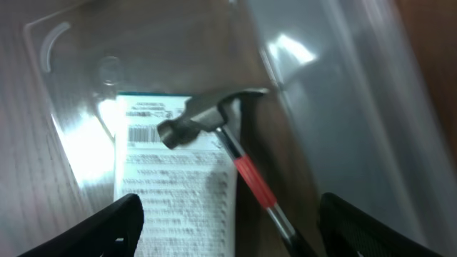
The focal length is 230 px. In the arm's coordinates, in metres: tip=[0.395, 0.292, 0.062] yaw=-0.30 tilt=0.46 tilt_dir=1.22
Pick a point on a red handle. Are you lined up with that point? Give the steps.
Red handle: pixel (250, 173)
Going straight down, the gripper lands at: (224, 189)
Gap right in the image ≈ 0.014 m
Gap up in the image ≈ 0.010 m
Image right, in the arm's axes = (cos(yaw), sin(yaw)) = (cos(-0.30), sin(-0.30)) = (0.955, -0.296)
Image up, in the arm's axes = (-sin(yaw), cos(yaw)) = (0.296, 0.955)
Move = gap right * image right + gap up * image up = 0.014 * (0.955, -0.296) + 0.010 * (0.296, 0.955) = (0.016, 0.005) m
Goal = tip + move = (0.395, 0.292) + (0.016, 0.005) = (0.411, 0.297) m
Distance to move = sqrt(0.016^2 + 0.005^2) = 0.017 m
Lined up (within 0.02 m)? 0.017 < 0.02, so yes
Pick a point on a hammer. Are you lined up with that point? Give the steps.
Hammer: pixel (203, 117)
Going straight down, the gripper lands at: (224, 189)
Gap right in the image ≈ -0.013 m
Gap up in the image ≈ 0.041 m
Image right, in the arm's axes = (cos(yaw), sin(yaw)) = (cos(-0.30), sin(-0.30)) = (0.955, -0.296)
Image up, in the arm's axes = (-sin(yaw), cos(yaw)) = (0.296, 0.955)
Move = gap right * image right + gap up * image up = -0.013 * (0.955, -0.296) + 0.041 * (0.296, 0.955) = (0.000, 0.043) m
Goal = tip + move = (0.395, 0.292) + (0.000, 0.043) = (0.395, 0.335) m
Distance to move = sqrt(0.000^2 + 0.043^2) = 0.043 m
Lined up (within 0.02 m)? 0.043 >= 0.02, so no
